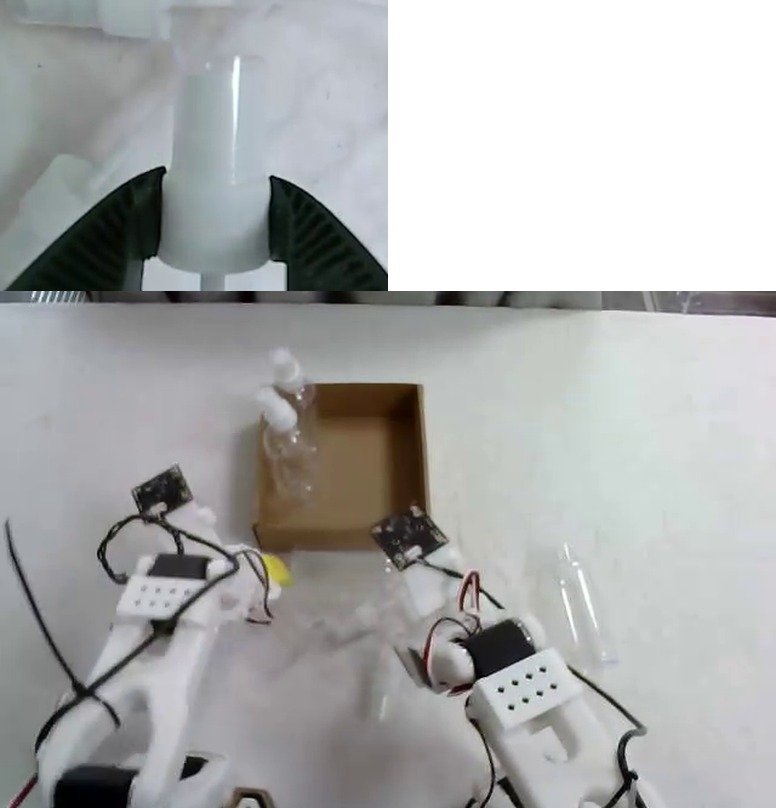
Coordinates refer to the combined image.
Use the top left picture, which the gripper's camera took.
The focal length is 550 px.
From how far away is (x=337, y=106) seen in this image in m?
0.168

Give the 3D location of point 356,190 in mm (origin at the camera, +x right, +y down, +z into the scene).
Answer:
(51, 14, 171)

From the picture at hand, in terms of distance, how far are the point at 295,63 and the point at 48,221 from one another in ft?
0.294

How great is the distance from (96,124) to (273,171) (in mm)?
56

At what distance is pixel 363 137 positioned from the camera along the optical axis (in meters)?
0.169

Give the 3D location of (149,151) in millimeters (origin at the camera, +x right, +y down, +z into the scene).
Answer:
(-14, 2, 172)

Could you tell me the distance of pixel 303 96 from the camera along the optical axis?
168mm

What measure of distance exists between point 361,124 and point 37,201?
10.2 centimetres

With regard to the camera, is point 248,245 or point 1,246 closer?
point 248,245

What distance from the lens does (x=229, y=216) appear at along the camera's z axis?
125 millimetres

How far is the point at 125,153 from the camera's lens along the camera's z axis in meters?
0.172

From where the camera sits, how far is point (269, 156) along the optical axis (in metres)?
0.172

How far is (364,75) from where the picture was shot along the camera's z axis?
6.58 inches

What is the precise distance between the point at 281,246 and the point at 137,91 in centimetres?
7.2

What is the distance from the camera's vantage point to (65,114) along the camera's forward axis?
0.560 ft

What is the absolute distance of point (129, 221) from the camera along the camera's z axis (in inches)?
4.72

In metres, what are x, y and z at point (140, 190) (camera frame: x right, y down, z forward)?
(-0.012, 0.011, 0.130)

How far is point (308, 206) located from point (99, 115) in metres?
0.075

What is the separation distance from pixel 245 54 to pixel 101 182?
59 millimetres

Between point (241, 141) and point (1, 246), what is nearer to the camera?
point (241, 141)
